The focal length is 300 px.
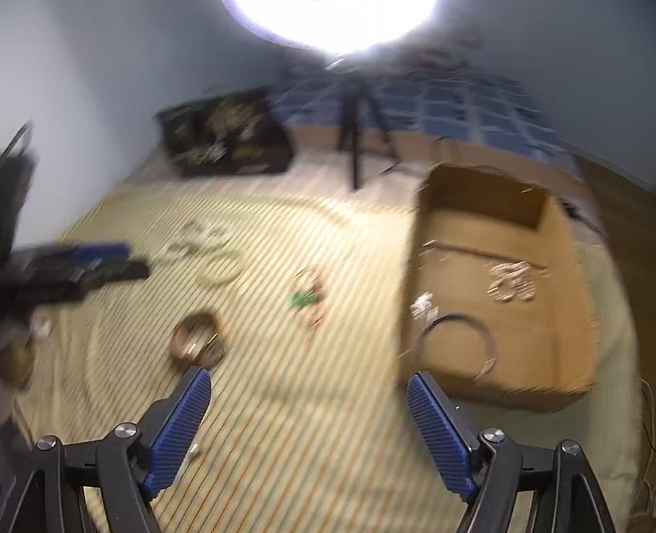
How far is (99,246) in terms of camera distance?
219 millimetres

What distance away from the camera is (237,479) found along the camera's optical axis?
0.636ft

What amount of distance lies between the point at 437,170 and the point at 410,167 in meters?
0.122

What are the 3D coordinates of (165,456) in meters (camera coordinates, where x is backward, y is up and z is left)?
(-0.064, -0.053, 0.045)

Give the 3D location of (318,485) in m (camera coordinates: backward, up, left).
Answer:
(-0.188, -0.168, 0.004)

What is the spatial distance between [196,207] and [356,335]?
332 millimetres

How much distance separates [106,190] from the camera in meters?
0.544

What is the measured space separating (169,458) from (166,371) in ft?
0.782

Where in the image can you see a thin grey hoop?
(459, 345)

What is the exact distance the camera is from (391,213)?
0.382m

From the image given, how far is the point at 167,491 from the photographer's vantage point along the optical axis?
0.183 metres

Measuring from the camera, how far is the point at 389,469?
0.192 metres

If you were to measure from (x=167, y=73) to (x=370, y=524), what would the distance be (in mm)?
963

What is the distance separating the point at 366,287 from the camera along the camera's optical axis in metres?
0.307

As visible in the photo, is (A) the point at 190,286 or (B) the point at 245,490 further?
(A) the point at 190,286

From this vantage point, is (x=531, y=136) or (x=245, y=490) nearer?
(x=245, y=490)

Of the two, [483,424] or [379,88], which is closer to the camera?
[483,424]

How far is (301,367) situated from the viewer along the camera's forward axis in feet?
0.848
